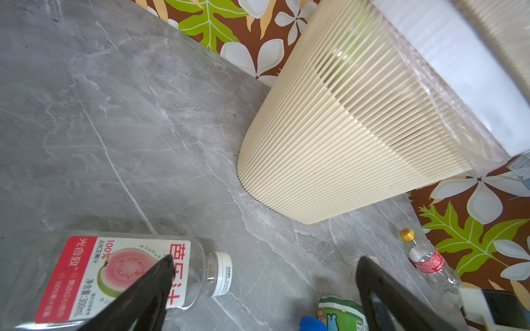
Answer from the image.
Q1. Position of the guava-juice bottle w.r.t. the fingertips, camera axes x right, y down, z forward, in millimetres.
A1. (-137, 23, 43)

